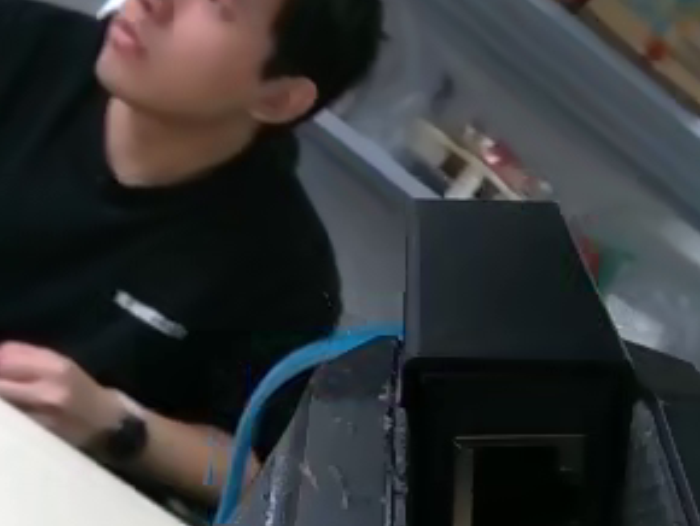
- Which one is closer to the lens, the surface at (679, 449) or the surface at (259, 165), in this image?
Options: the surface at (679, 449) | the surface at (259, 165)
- the surface at (679, 449)
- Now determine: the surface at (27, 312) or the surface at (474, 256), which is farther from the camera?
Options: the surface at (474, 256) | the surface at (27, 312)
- the surface at (27, 312)
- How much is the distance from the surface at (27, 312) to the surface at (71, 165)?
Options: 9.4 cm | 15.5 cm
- 15.5 cm
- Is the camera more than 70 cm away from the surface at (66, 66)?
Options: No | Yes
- Yes
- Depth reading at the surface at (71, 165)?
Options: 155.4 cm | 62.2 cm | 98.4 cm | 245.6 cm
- 98.4 cm
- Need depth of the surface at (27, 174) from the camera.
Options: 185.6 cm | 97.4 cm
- 97.4 cm
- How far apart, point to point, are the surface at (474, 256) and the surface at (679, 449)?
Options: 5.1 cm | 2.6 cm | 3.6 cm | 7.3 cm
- 3.6 cm
